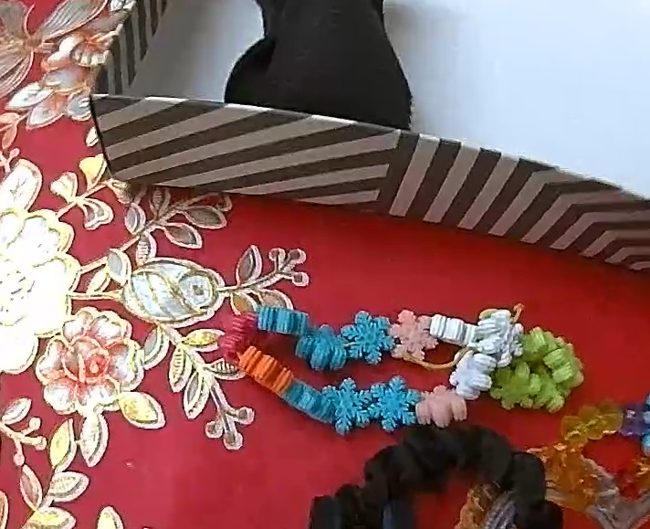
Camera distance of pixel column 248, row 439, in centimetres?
13.0 centimetres
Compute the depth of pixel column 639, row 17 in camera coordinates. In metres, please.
0.261 metres
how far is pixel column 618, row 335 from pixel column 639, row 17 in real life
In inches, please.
8.4 inches
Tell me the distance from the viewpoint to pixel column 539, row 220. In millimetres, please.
152 millimetres
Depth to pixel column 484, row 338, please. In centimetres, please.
13.1 centimetres
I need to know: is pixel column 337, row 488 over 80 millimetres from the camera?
Yes
